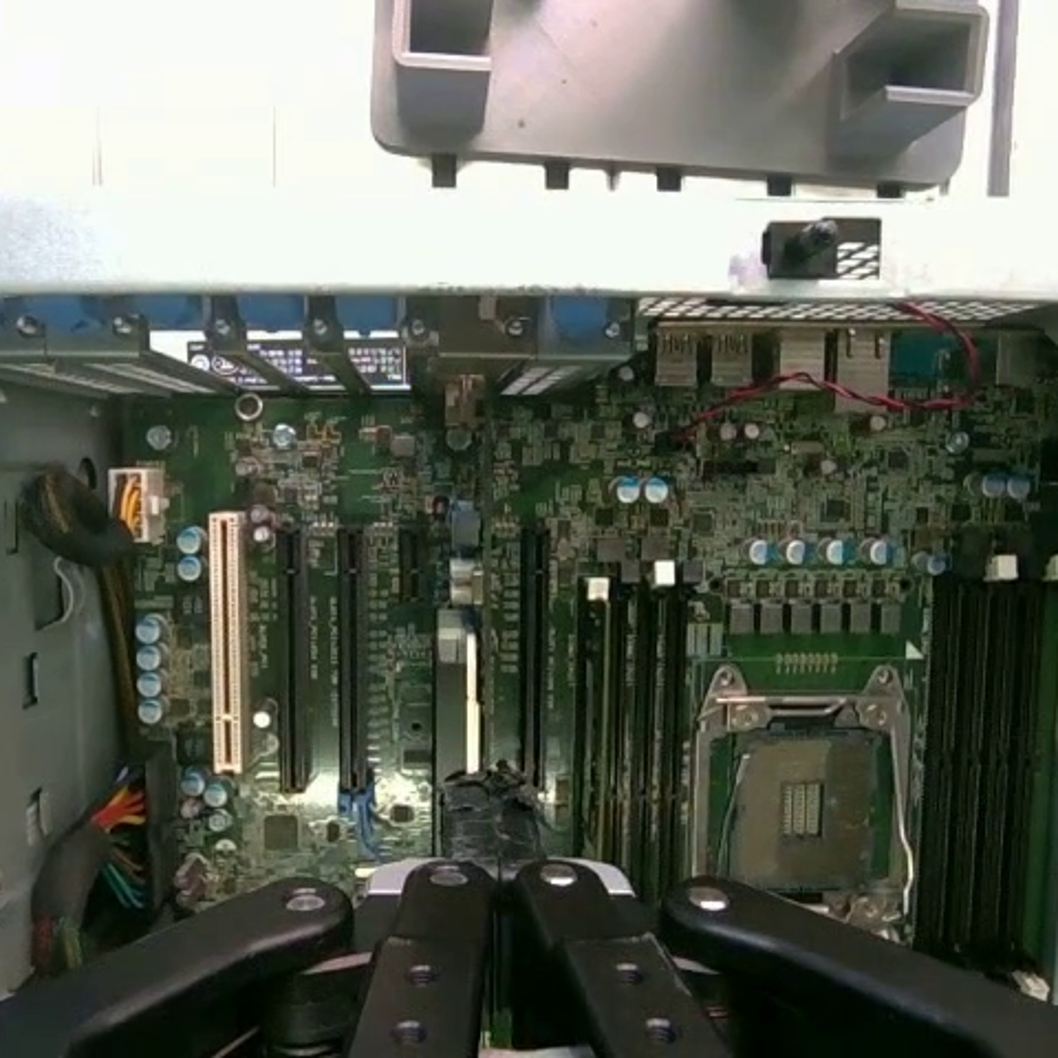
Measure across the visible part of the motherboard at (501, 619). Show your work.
Physical size ≈ 27.7 cm
Endpoints: (136, 604), (940, 637)
Apparent size = sqrt((940 - 136)^2 + (637 - 604)^2) = 805 px
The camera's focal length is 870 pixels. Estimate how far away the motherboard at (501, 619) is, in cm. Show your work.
Distance = focal length * physical size / apparent size = 870 * 27.7 / 805 = 29.9 cm
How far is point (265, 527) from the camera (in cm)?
28.5
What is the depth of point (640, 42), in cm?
29.7
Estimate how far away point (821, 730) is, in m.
0.300
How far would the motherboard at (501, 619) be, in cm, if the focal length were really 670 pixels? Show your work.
Distance = focal length * physical size / apparent size = 670 * 27.7 / 805 = 23.1 cm
